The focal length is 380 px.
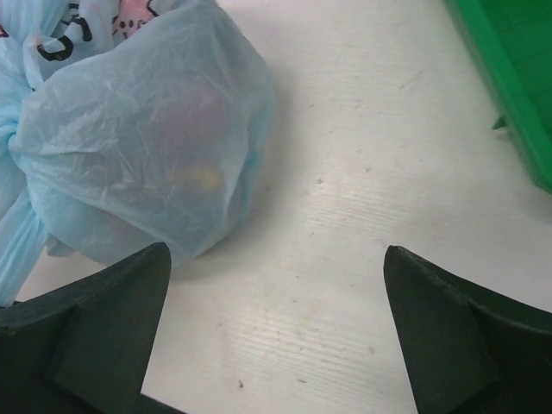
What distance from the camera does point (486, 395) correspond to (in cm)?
7.5

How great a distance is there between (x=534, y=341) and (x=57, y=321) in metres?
0.089

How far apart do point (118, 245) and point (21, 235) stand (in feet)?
0.180

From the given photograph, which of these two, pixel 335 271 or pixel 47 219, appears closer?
pixel 47 219

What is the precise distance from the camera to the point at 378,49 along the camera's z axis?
29.8 centimetres

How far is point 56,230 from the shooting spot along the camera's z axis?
22.2 centimetres

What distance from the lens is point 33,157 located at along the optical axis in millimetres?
204

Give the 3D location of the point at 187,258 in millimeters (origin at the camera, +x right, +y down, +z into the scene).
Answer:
(-62, 36, 263)

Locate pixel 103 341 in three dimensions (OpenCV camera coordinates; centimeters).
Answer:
(-4.3, 3.4, 9.5)

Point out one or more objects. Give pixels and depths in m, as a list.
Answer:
- fake fruits (179, 116): 0.221 m
- plastic bag (145, 137): 0.214 m

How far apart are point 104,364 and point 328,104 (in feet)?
0.849

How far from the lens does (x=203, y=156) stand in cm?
23.4

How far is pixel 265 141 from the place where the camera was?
0.319 metres

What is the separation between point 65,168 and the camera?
8.12 inches

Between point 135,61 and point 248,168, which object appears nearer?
point 135,61

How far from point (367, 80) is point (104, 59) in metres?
0.192

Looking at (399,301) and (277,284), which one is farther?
(277,284)

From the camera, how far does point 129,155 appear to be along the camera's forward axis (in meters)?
0.213
